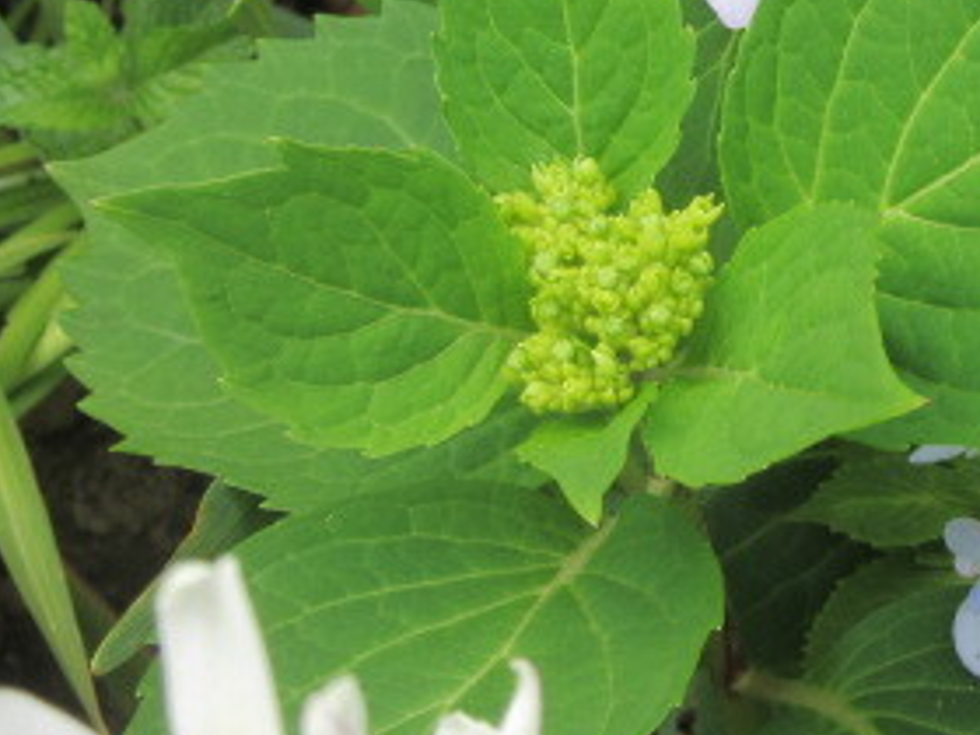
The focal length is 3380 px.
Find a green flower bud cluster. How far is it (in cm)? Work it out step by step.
Position in the image: (603, 285)
Opposite edges: (579, 411), (607, 176)
Span in the image = √((607 − 579)² + (411 − 176)²) = 237 px
Actual span ≈ 2.9 cm
Distance = focal length × actual span / span in the image = 3380 × 2.9 / 237 = 41.4 cm
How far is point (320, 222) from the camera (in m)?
0.403
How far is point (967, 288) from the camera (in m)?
0.412
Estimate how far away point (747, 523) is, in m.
0.495
